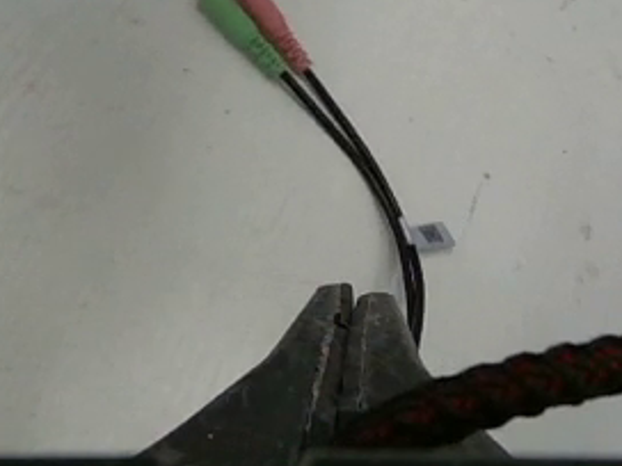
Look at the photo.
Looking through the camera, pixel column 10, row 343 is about 23.0 cm away.
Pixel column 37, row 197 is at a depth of 24.3 cm.
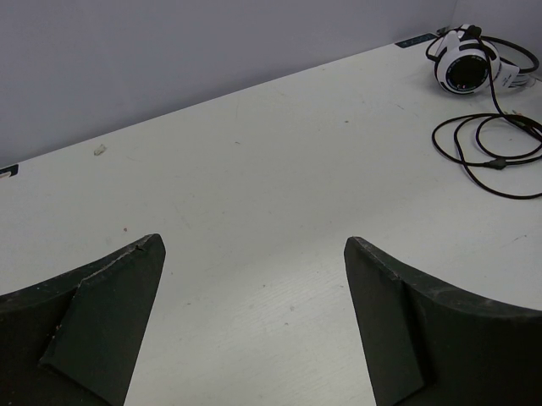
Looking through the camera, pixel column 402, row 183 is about 50.1 cm away.
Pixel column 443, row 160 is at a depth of 52.4 cm.
